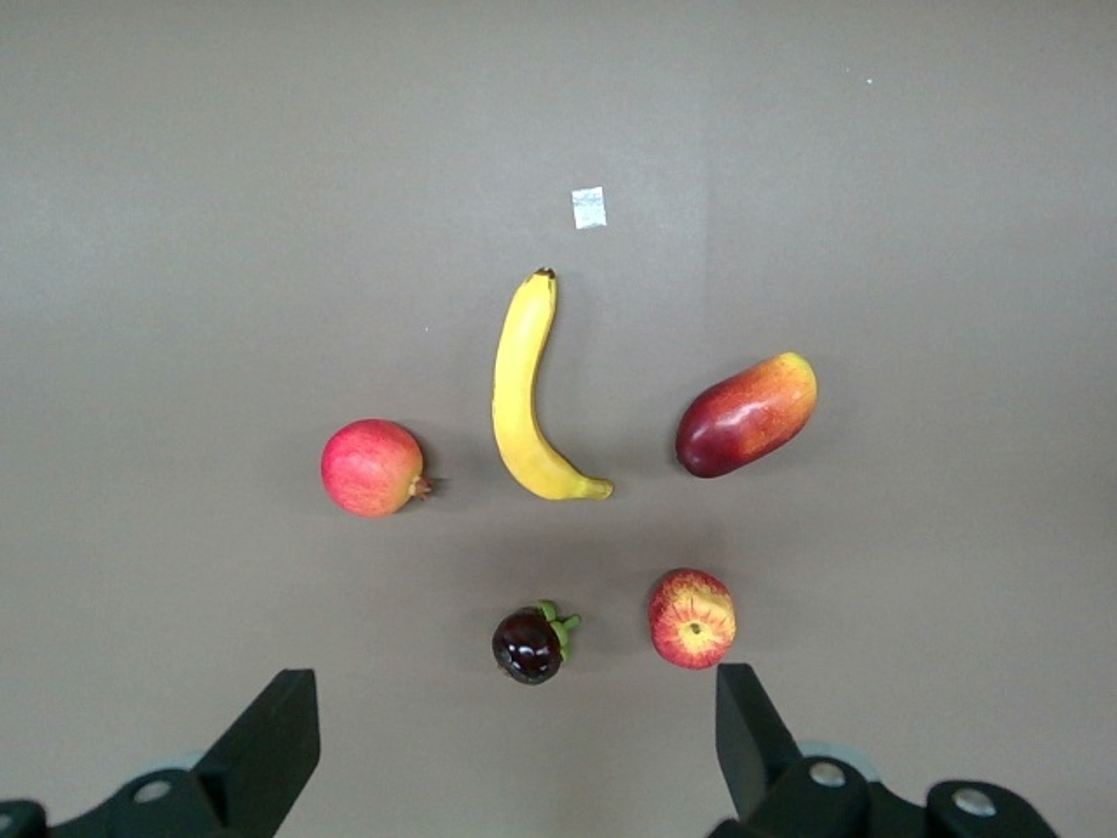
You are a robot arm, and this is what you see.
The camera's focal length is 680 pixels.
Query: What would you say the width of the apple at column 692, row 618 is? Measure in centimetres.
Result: Something like 6.7 cm.
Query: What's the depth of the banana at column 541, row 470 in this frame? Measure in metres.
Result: 0.541 m or so.
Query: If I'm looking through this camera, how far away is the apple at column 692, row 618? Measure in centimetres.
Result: Approximately 52.2 cm.
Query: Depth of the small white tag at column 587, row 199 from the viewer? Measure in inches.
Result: Around 20.8 in.
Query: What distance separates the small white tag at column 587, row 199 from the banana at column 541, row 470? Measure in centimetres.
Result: Approximately 21.6 cm.
